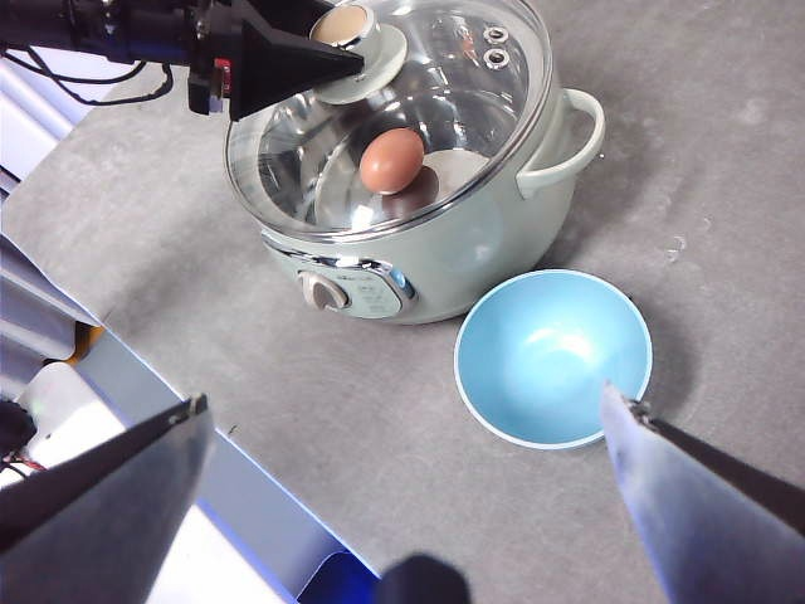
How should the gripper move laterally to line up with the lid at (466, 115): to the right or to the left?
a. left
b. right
b
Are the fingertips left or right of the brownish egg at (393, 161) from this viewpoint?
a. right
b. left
a
